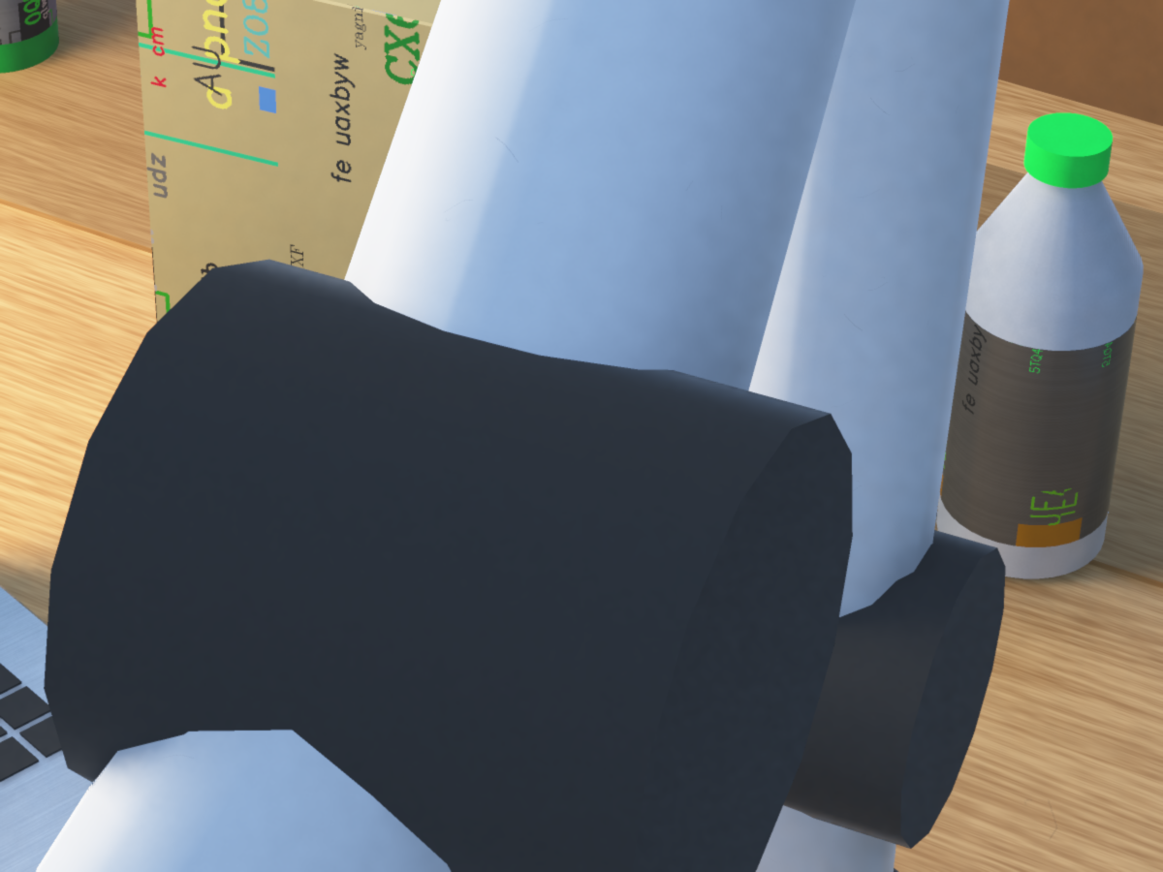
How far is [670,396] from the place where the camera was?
49.4cm

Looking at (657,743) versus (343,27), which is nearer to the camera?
(657,743)

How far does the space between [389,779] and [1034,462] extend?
2.495ft

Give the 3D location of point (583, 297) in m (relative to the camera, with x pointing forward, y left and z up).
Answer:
(0.511, 0.000, 0.021)

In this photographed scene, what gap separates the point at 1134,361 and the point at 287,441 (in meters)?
0.918

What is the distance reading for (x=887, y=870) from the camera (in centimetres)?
100.7

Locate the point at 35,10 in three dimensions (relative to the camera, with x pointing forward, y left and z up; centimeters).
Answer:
(152.7, 25.1, 19.6)

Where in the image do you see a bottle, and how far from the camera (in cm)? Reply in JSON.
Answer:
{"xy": [1044, 359], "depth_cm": 119.1}

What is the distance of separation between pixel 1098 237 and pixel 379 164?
25.6 cm

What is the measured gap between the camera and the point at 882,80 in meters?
0.841

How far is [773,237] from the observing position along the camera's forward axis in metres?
0.544

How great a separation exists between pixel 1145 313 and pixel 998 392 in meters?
0.211

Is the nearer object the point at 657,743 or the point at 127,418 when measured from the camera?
the point at 657,743

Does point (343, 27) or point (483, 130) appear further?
point (343, 27)

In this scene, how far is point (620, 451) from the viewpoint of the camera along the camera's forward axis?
0.483 meters

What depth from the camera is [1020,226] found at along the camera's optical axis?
118.1 cm

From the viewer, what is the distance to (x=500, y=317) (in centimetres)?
50.8

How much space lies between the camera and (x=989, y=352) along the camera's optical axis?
1.201 m
